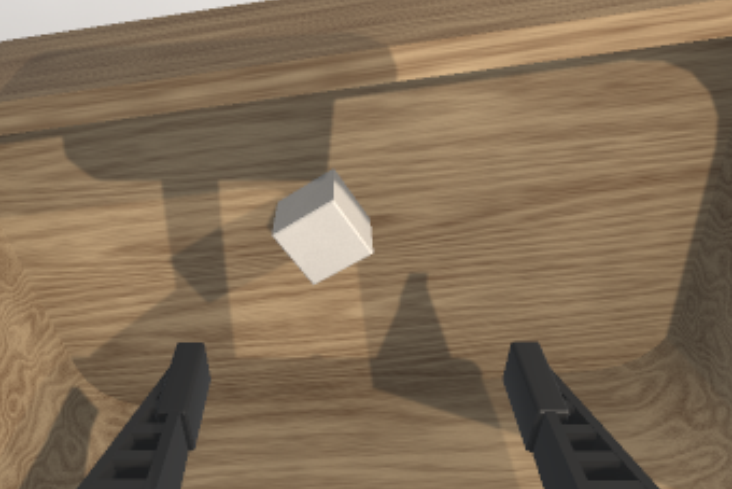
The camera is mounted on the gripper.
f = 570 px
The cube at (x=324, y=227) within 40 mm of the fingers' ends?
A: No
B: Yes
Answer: A
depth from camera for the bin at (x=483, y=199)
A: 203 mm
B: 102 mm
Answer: A
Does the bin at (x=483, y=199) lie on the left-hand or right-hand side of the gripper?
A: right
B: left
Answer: A
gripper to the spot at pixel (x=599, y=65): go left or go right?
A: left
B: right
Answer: B
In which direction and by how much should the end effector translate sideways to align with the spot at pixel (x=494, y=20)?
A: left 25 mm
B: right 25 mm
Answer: B
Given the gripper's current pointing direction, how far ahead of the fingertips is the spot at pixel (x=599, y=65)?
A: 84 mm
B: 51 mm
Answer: A
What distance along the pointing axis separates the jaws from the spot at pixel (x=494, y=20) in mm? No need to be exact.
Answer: 23 mm
